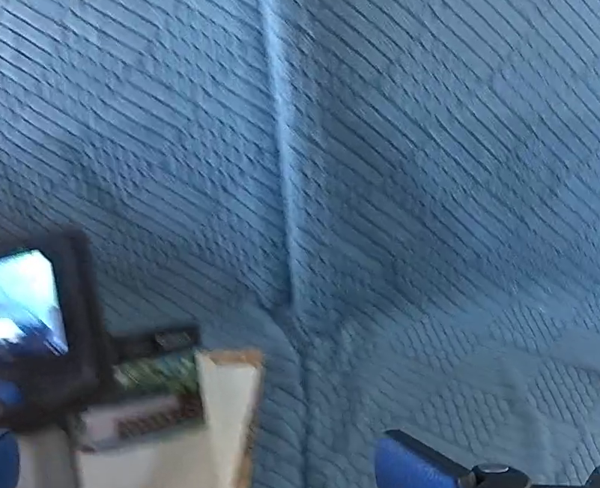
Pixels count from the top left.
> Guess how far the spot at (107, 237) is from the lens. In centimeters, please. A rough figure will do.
about 48 centimeters
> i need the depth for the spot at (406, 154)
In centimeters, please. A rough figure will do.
about 42 centimeters
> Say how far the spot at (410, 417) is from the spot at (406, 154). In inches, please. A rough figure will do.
about 8 inches
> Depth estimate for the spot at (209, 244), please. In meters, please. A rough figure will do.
about 0.48 meters
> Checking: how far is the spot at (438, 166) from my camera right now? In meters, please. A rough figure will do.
about 0.43 meters
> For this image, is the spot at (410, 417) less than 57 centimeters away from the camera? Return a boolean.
true
